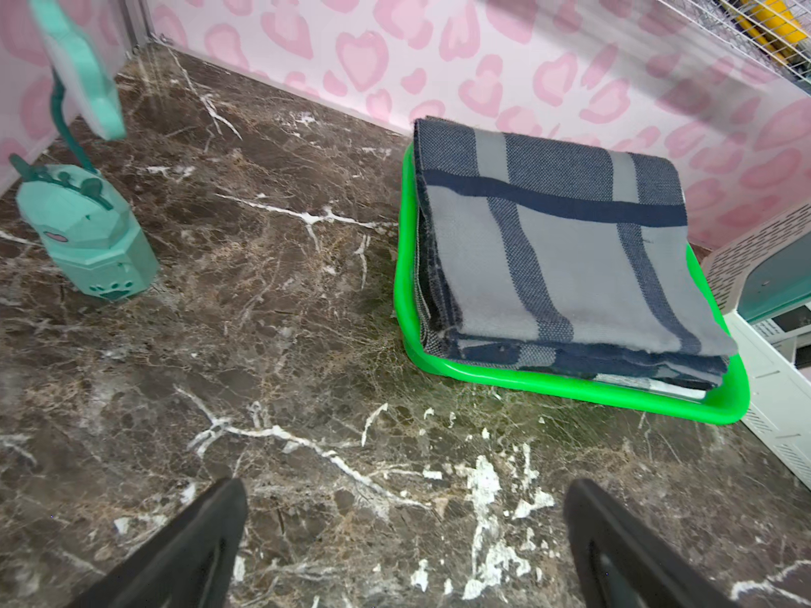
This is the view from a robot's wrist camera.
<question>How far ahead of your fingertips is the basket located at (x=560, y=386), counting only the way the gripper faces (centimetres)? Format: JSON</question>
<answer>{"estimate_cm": 15.5}</answer>
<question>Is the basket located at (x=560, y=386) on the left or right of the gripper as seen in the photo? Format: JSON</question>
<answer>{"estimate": "right"}</answer>
